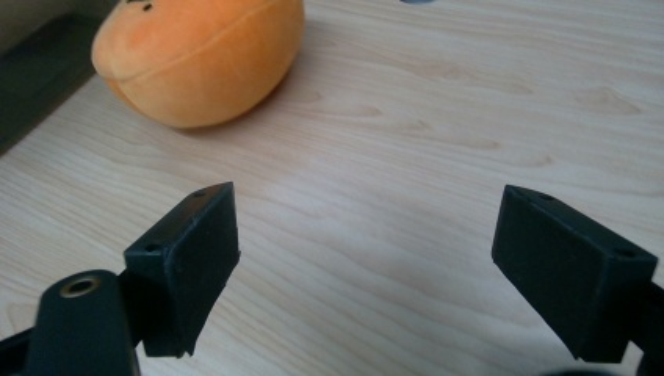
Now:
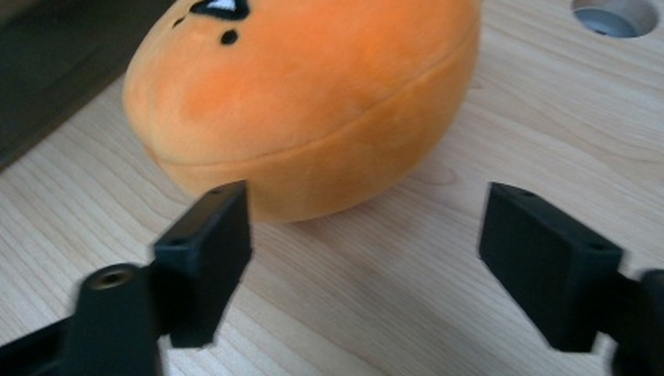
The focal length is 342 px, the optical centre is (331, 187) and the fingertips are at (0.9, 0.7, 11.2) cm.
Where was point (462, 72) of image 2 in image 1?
[282, 12]
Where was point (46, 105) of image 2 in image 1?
[32, 107]
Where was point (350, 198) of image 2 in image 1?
[230, 86]
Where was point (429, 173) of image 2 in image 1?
[303, 96]
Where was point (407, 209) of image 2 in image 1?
[289, 118]
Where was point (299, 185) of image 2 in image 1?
[196, 76]
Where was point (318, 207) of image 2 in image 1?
[213, 93]
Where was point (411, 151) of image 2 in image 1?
[255, 54]
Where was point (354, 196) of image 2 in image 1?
[236, 90]
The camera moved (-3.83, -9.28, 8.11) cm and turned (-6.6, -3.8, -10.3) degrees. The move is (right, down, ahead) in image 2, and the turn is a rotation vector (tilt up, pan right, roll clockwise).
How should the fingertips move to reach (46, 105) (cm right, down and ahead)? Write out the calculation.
In image 1: (32, 107)
Lens distortion: small
With the camera's turn undone = (32, 107) rotated by (6.6, 3.8, 10.3) degrees = (80, 19)
Disparity in y = 19 − 105 = -86 px
Pixels from centre = 19 − 187 = -168 px
Depth = (focal length × move down − pixels from centre × move ahead) / disparity = (342 × (-9.28) − (-168) × 8.11) / (-86) = (-3173.76 − (-1362.48)) / (-86) = -1811.28 / (-86) = 21.1 cm
Right of the camera ≈ -17.8 cm
Down from the camera ≈ -5.1 cm
From the fingertips = (right, down, depth) − fingertips = (-17.8, -5.1, 21.1) − (0.9, 0.7, 11.2) = (-18.7, -5.8, 9.9) cm
Between the fingers? no
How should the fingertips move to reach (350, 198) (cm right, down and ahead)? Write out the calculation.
In image 1: (230, 86)
Lens distortion: small
With the camera's turn undone = (230, 86) rotated by (6.6, 3.8, 10.3) degrees = (274, 28)
Disparity in y = 28 − 198 = -170 px
Pixels from centre = 28 − 187 = -159 px
Depth = (focal length × move down − pixels from centre × move ahead) / disparity = (342 × (-9.28) − (-159) × 8.11) / (-170) = (-3173.76 − (-1289.49)) / (-170) = -1884.27 / (-170) = 11.1 cm
Right of the camera = (x − centre x) × depth / focal length = (350 − 331) × 11.1 / 342 = 0.6 cm
Down from the camera = (y − centre y) × depth / focal length = (198 − 187) × 11.1 / 342 = 0.4 cm
From the fingertips = (right, down, depth) − fingertips = (0.6, 0.4, 11.1) − (0.9, 0.7, 11.2) = (-0.3, -0.3, -0.1) cm
Between the fingers? yes
